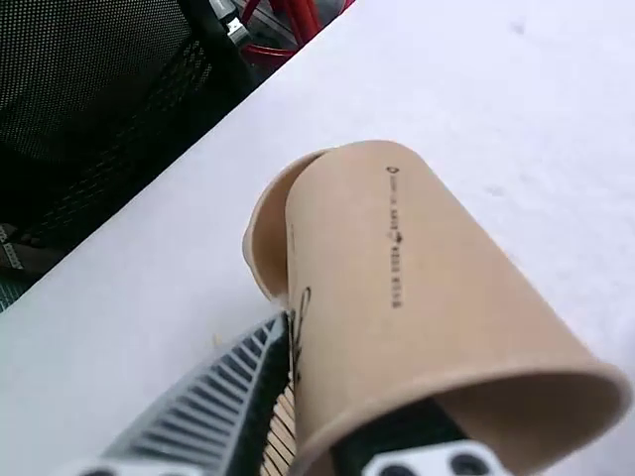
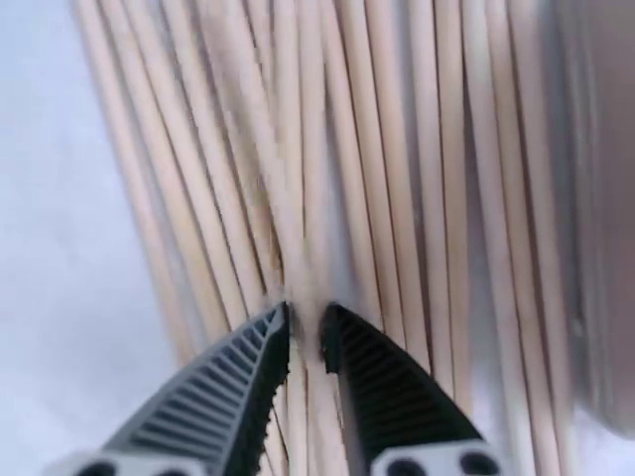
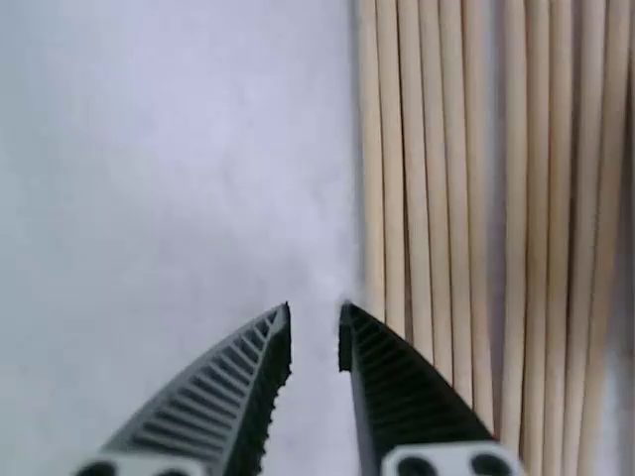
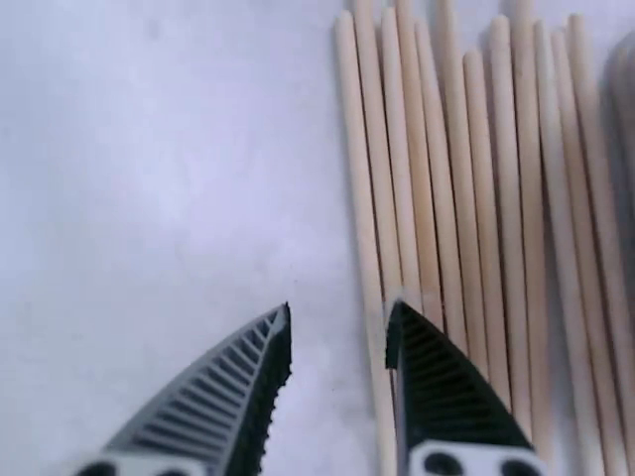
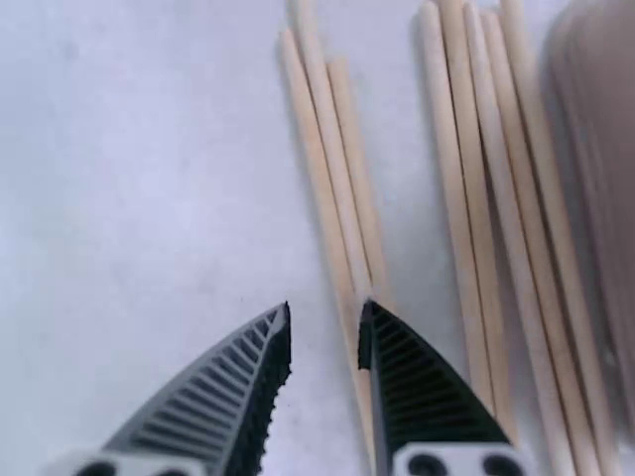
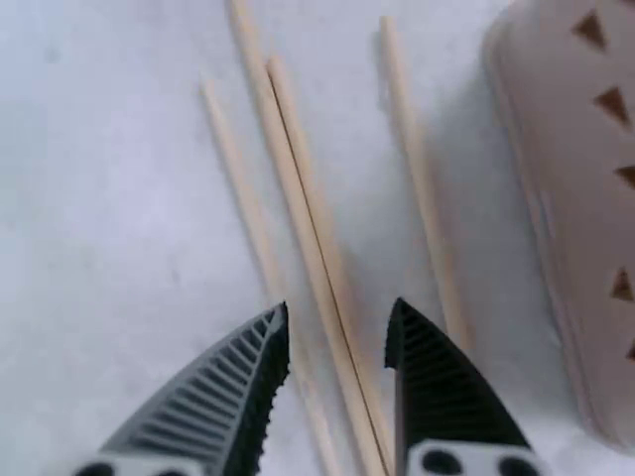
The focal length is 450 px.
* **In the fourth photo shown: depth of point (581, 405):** 5.4 inches
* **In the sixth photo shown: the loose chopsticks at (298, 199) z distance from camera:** 5.8 inches
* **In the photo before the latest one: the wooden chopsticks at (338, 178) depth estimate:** 5.4 inches
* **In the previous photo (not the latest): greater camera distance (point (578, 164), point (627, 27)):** point (578, 164)
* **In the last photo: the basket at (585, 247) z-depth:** 4.4 inches
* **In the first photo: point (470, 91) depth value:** 15.5 inches
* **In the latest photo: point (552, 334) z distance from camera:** 5.3 inches
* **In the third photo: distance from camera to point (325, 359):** 5.9 inches
